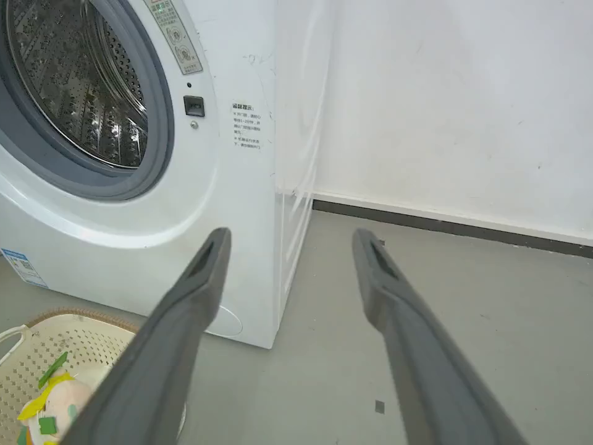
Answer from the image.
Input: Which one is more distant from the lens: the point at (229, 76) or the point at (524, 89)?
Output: the point at (524, 89)
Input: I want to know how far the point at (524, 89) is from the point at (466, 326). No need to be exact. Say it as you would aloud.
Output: fifty-five centimetres
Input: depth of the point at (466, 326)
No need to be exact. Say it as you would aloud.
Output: seventy centimetres
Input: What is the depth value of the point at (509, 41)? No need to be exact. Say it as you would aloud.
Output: sixty-four centimetres
